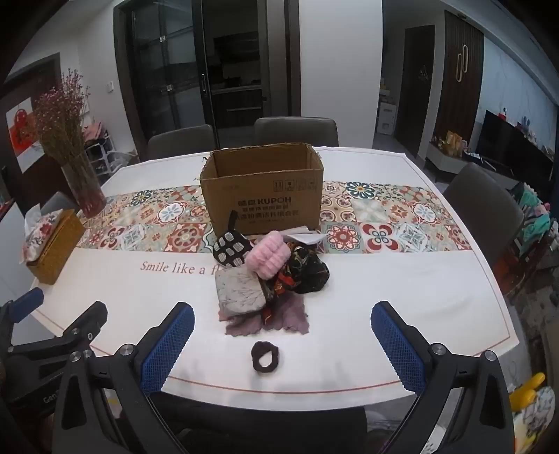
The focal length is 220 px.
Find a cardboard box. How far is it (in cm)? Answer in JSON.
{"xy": [272, 185], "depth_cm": 39.0}
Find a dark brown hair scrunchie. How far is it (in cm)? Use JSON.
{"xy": [261, 347], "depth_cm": 29.9}
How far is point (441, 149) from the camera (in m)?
1.87
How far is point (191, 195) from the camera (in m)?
0.62
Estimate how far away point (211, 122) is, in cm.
157.8
